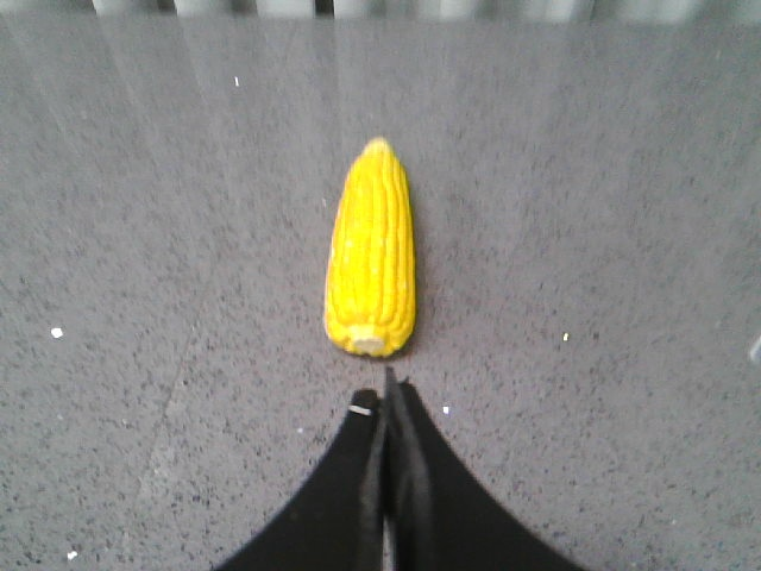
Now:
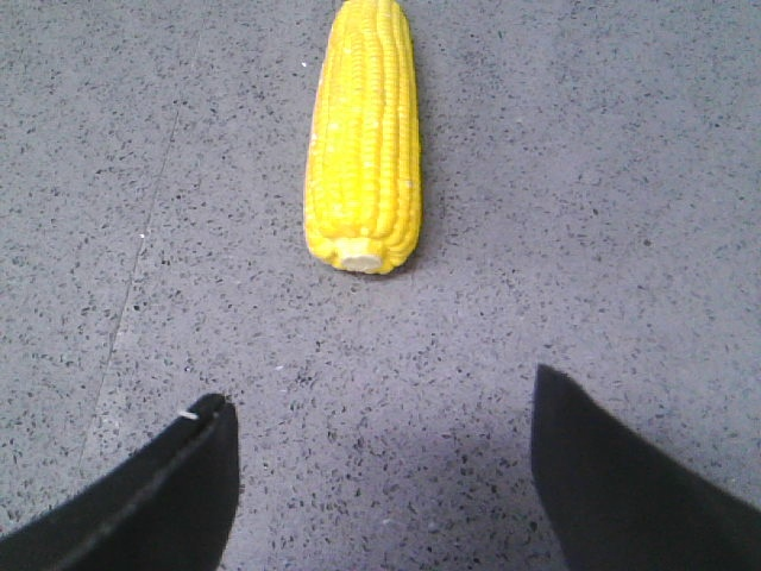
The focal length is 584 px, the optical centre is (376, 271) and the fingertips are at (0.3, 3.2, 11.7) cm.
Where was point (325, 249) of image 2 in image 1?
[340, 333]
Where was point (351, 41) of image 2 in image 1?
[362, 185]
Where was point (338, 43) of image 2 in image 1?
[352, 186]
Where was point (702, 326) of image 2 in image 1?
[642, 400]
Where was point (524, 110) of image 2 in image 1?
[496, 236]
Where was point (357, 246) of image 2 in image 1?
[365, 331]
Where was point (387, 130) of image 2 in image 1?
[389, 248]
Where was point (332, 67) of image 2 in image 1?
[348, 203]
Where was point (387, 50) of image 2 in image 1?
[389, 192]
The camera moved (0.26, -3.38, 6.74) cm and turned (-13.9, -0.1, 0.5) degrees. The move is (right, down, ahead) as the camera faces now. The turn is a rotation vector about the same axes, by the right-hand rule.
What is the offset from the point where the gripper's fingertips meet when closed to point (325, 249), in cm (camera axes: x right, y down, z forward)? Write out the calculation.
Same point in image 1: (340, 333)
Lens distortion: small
With the camera's turn undone = (340, 333) rotated by (13.9, 0.1, -0.5) degrees = (341, 191)
Disparity in y = 191 − 249 = -58 px
Pixels from centre = 191 − 271 = -80 px
Depth = (focal length × move down − pixels from centre × move ahead) / disparity = (584 × (-3.38) − (-80) × 6.74) / (-58) = (-1973.92 − (-539.2)) / (-58) = -1434.72 / (-58) = 24.7 cm
Right of the camera = (x − centre x) × depth / focal length = (325 − 376) × 24.7 / 584 = -2.2 cm
Down from the camera = (y − centre y) × depth / focal length = (249 − 271) × 24.7 / 584 = -0.9 cm
From the fingertips = (right, down, depth) − fingertips = (-2.2, -0.9, 24.7) − (0.3, 3.2, 11.7) = (-2.5, -4.1, 13.0) cm
Between the fingers? no
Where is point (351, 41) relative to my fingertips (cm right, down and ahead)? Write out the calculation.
Same point in image 1: (362, 185)
Lens distortion: small, but the parallax is too slight for a reliable depth
Depth by eye ≈ 28.6 cm
Right of the camera = (x − centre x) × depth / focal length = (351 − 376) × 28.6 / 584 = -1.2 cm
Down from the camera = (y − centre y) × depth / focal length = (41 − 271) × 28.6 / 584 = -11.3 cm
From the fingertips = (right, down, depth) − fingertips = (-1.2, -11.3, 28.6) − (0.3, 3.2, 11.7) = (-1.5, -14.5, 16.9) cm
Between the fingers? no
